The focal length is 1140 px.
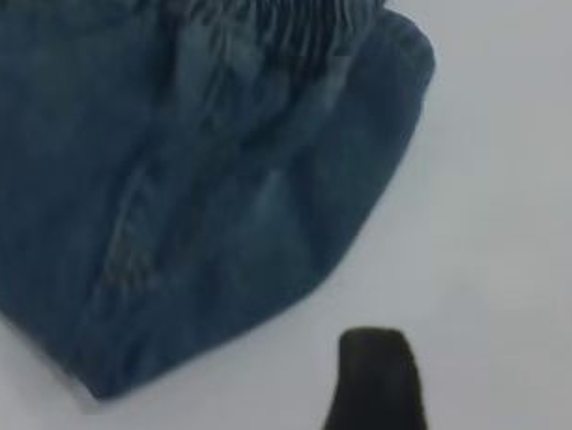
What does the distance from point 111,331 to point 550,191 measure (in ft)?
0.948

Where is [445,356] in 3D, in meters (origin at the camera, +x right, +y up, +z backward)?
(0.086, -0.076, -0.625)

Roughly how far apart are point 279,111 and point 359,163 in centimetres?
5.9

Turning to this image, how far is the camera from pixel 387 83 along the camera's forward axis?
621mm

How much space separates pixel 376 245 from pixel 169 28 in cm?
16.6

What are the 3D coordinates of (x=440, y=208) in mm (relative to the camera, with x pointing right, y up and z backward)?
(88, 4, -655)

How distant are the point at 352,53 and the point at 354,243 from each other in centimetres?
10.6

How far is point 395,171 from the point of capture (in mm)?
637

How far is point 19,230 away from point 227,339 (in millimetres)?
118

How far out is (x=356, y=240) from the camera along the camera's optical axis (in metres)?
0.629

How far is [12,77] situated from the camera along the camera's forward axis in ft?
1.753

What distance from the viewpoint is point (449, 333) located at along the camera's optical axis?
0.631m

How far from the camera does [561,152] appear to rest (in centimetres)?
69.7

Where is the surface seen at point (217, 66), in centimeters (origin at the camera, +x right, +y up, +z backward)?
(-3.3, 7.3, -55.8)

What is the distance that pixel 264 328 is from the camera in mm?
594

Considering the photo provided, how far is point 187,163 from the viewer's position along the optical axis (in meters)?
0.559

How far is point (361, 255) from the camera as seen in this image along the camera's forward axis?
62.8 cm
